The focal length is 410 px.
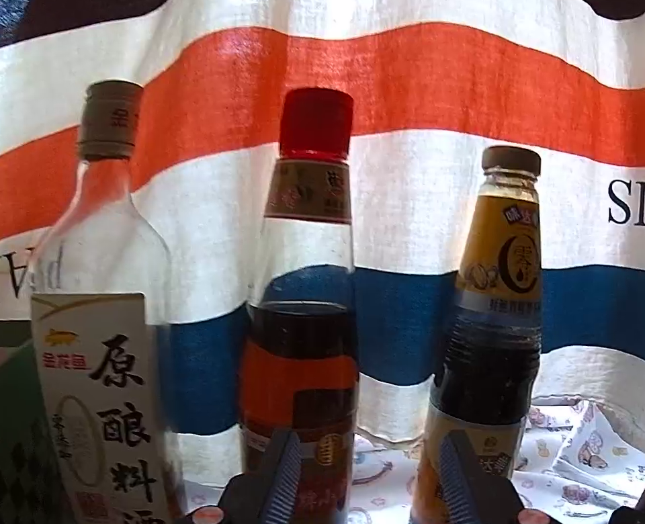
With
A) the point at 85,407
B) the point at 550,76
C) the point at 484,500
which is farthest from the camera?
the point at 550,76

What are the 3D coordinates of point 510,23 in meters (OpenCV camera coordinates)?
(0.105, -0.148, 0.199)

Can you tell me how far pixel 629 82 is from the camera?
23.1 cm

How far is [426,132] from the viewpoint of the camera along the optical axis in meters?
0.205

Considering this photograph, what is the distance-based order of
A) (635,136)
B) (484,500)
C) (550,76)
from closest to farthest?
(484,500) < (550,76) < (635,136)

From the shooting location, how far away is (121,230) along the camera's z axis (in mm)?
169

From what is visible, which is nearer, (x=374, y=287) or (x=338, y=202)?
(x=338, y=202)

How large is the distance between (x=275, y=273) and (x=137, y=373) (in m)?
0.076

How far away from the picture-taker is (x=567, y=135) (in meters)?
0.226

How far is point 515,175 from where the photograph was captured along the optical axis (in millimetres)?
194

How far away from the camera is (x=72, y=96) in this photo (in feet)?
0.691

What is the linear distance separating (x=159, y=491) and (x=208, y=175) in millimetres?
154

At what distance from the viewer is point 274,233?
187mm

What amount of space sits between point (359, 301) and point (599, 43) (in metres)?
0.267

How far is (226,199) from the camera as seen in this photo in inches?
7.59

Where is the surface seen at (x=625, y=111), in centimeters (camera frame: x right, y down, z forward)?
(22.1, -12.7, 23.8)

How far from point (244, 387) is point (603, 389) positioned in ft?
0.883

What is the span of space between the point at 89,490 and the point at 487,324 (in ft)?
0.720

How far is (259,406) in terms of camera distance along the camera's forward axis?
7.23 inches

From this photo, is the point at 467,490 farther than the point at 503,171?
No

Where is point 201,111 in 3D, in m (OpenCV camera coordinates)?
(-0.059, -0.073, 0.184)

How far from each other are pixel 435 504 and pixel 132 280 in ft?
0.663

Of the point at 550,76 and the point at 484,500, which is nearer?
the point at 484,500
